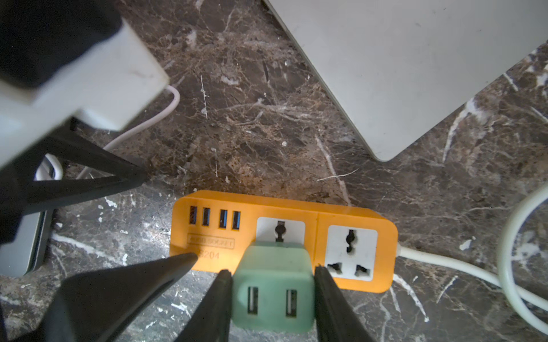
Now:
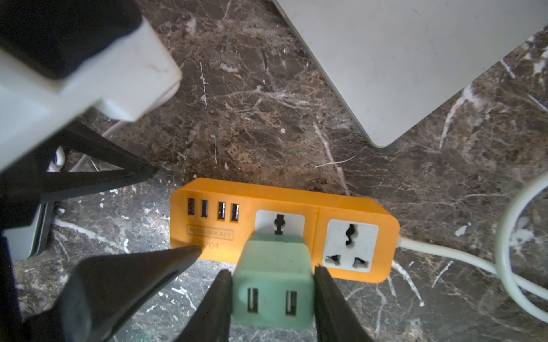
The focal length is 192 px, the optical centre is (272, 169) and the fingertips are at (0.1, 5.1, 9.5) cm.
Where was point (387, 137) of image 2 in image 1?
[390, 150]
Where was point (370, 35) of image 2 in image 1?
[372, 48]
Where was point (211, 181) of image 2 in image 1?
[212, 192]
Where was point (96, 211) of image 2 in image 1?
[95, 226]
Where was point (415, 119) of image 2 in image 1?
[420, 133]
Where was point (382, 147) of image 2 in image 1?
[385, 160]
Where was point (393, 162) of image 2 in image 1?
[396, 176]
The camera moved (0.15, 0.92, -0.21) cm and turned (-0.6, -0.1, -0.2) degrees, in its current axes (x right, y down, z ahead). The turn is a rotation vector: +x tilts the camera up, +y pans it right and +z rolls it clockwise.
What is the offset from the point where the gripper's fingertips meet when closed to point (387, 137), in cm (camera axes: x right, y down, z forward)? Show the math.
Same point in image 1: (390, 150)
Lens distortion: small
With the camera's turn undone = (390, 150) rotated by (0.6, 0.1, 0.2) degrees = (391, 148)
Shift in y = 148 - 137 = 11 px
Pixels from centre = 148 - 169 = -21 px
Depth = (focal length · move down - pixels from centre · move ahead) / shift = (192 · 0.92 - (-21) · (-0.21)) / 11 = (176.64 - 4.41) / 11 = 172.23 / 11 = 15.7 cm
Right of the camera = (x - centre x) · depth / focal length = (387 - 272) · 15.7 / 192 = 9.4 cm
Down from the camera = (y - centre y) · depth / focal length = (137 - 169) · 15.7 / 192 = -2.6 cm
Offset = (right, down, depth) - fingertips = (9.4, -2.6, 15.7) - (0.1, 5.1, 9.5) = (9.3, -7.7, 6.2) cm
Would the fingertips close on that exact spot? no
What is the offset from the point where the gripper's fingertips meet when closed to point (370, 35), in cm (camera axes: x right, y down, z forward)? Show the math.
Same point in image 1: (372, 48)
Lens distortion: small
With the camera's turn undone = (372, 48) rotated by (0.6, 0.1, 0.2) degrees = (374, 45)
Shift in y = 45 - 35 = 10 px
Pixels from centre = 45 - 169 = -124 px
Depth = (focal length · move down - pixels from centre · move ahead) / shift = (192 · 0.92 - (-124) · (-0.21)) / 10 = (176.64 - 26.04) / 10 = 150.6 / 10 = 15.1 cm
Right of the camera ≈ 7.7 cm
Down from the camera ≈ -9.8 cm
Offset = (right, down, depth) - fingertips = (7.7, -9.8, 15.1) - (0.1, 5.1, 9.5) = (7.6, -14.9, 5.6) cm
Would the fingertips close on that exact spot? no
